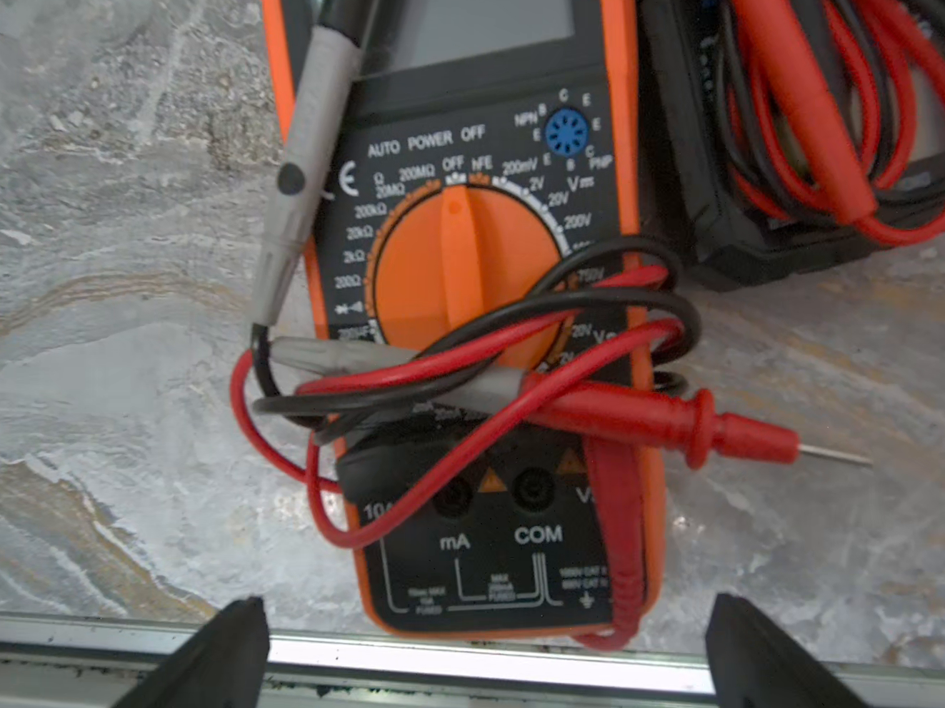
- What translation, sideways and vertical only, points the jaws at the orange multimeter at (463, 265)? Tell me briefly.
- Approximately 0.7 cm to the left and 5.8 cm up.
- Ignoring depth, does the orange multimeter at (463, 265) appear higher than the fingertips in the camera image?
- Yes.
